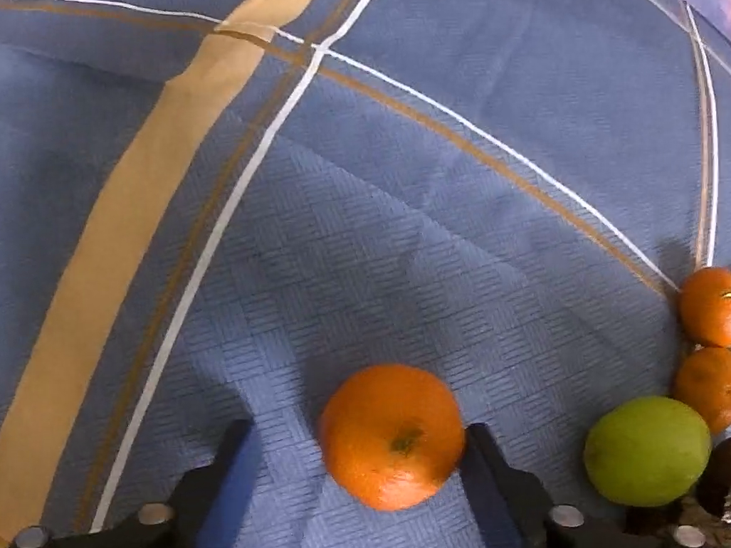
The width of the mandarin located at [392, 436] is 4 centimeters.
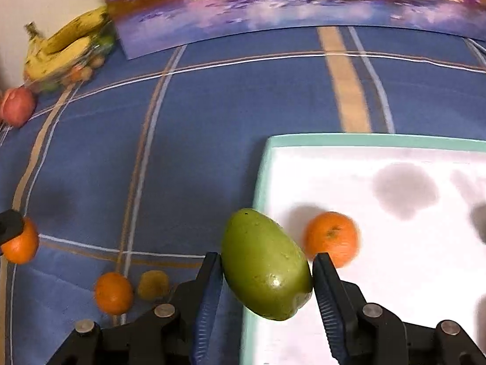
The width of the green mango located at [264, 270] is 3 centimeters.
